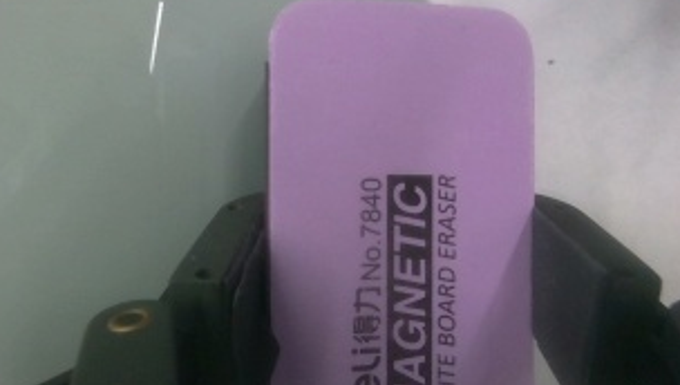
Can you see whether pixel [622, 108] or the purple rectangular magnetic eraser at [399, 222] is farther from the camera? pixel [622, 108]
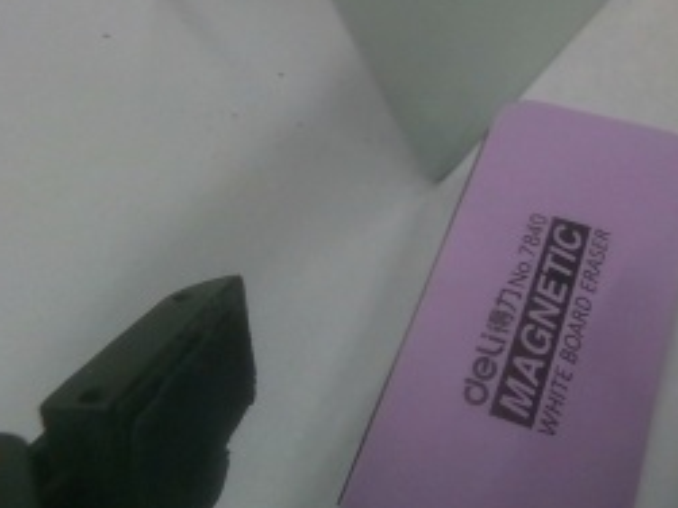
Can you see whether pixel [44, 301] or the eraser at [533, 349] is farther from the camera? pixel [44, 301]
